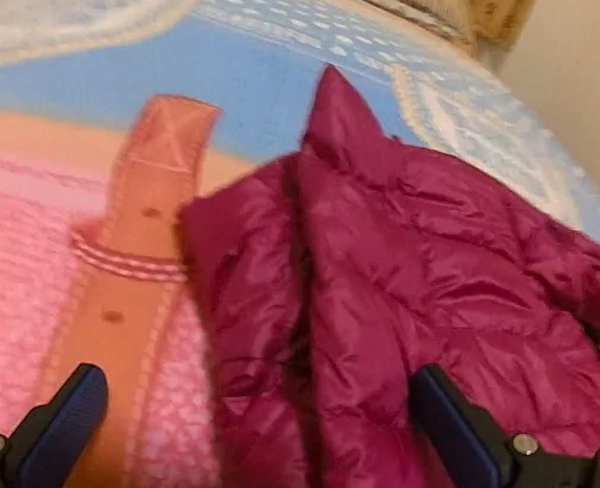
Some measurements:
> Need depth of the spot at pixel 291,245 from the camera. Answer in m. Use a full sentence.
In camera coordinates, the spot at pixel 291,245 has a depth of 0.122 metres.
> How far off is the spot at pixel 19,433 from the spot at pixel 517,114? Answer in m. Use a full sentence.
The segment joining the spot at pixel 517,114 and the spot at pixel 19,433 has a length of 0.927 metres.
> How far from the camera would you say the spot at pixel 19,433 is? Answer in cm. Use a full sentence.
Seen from the camera, the spot at pixel 19,433 lies at a depth of 5.6 centimetres.
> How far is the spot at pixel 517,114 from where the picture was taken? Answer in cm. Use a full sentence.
The estimated depth of the spot at pixel 517,114 from the camera is 69.9 centimetres.
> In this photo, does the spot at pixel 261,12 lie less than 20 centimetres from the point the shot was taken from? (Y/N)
N
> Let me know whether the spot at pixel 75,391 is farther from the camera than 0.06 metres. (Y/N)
Y
